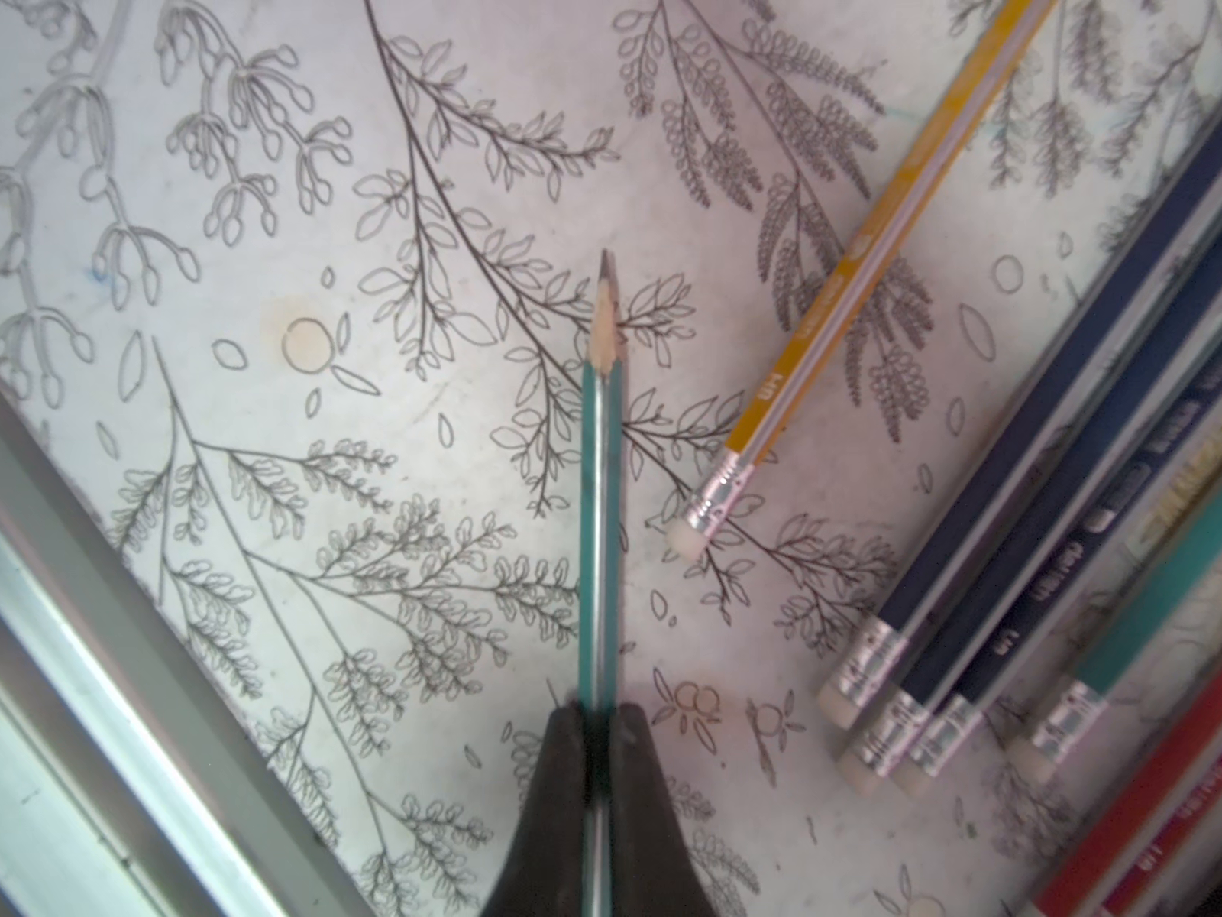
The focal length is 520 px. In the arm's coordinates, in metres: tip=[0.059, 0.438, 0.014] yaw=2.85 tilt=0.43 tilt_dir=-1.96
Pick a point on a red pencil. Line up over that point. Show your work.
Red pencil: pixel (1149, 778)
Where the gripper would land: (595, 731)
Offset right in the image ≈ 0.109 m
Offset up in the image ≈ -0.008 m
Image right, in the arm's axes = (cos(yaw), sin(yaw)) = (cos(2.85), sin(2.85)) = (-0.958, 0.287)
Image up, in the arm's axes = (-sin(yaw), cos(yaw)) = (-0.287, -0.958)
Move = offset right × image right + offset up × image up = 0.109 × (-0.958, 0.287) + (-0.008) × (-0.287, -0.958) = (-0.102, 0.039) m
Target = tip + move = (0.059, 0.438) + (-0.102, 0.039) = (-0.043, 0.477) m
Distance to move = √((-0.102)² + 0.039²) = 0.109 m
Lined up already (within 0.02 m)? 0.109 ≥ 0.02, so no
